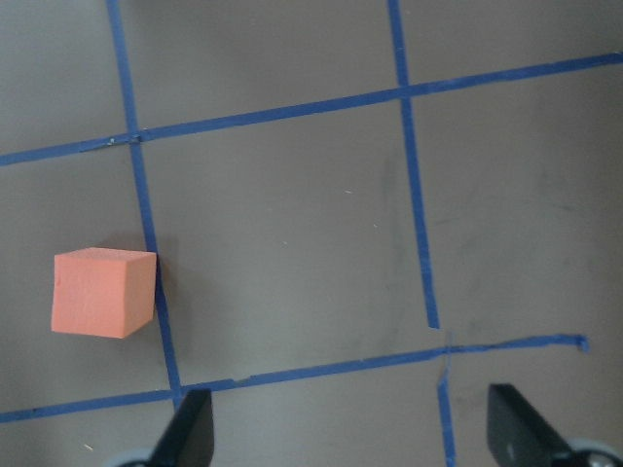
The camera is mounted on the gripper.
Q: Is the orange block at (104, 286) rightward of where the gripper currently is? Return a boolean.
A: false
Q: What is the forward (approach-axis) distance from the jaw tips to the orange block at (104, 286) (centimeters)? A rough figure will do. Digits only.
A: 19
